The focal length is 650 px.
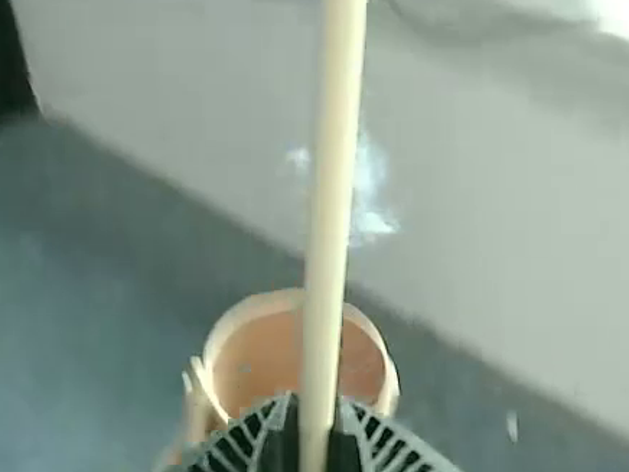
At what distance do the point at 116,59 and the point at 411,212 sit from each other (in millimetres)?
294

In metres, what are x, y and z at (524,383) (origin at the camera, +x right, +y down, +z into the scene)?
(0.161, 0.113, 0.486)

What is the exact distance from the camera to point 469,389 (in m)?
0.479

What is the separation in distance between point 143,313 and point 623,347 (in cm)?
35.7

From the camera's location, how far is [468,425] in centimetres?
45.5

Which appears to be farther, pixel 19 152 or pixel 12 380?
pixel 19 152

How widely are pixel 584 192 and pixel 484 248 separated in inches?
3.42

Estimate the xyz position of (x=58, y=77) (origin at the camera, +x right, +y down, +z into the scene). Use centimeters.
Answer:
(-24.2, -15.0, 65.2)

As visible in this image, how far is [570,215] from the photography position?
1.309 feet

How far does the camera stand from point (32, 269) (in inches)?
21.75

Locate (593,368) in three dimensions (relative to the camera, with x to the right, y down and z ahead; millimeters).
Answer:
(198, 94, 447)

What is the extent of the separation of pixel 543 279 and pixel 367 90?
0.175 metres

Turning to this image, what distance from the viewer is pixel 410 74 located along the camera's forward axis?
415 mm

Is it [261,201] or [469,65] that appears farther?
[261,201]

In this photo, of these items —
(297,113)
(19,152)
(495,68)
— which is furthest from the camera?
(19,152)

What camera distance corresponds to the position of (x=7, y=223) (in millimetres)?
594

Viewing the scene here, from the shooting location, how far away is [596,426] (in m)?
0.459

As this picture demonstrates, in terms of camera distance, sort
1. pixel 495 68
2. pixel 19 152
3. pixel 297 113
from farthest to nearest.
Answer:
pixel 19 152 → pixel 297 113 → pixel 495 68

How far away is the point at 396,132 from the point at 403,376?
0.181 m

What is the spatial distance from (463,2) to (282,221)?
10.61 inches

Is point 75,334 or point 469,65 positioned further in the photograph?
point 75,334

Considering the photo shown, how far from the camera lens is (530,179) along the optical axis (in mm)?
403

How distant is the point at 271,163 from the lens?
0.536 metres
